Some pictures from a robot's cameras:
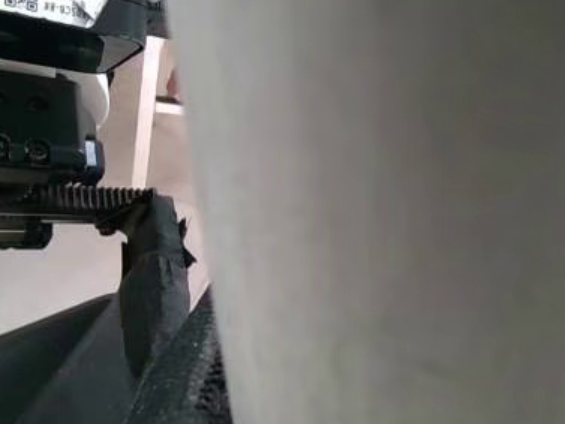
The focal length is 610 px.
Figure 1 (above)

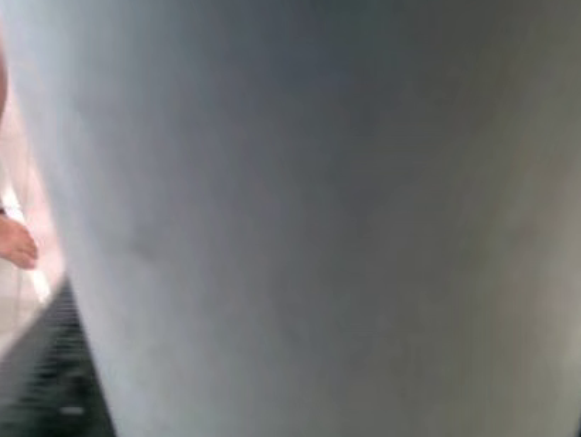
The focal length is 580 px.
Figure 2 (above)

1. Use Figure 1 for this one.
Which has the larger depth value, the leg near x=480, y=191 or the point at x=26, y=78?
The point at x=26, y=78
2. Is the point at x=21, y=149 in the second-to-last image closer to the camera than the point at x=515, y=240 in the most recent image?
No
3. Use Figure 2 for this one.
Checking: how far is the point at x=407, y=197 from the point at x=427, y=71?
Roughly 10 millimetres
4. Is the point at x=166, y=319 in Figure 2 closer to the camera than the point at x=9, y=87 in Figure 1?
Yes
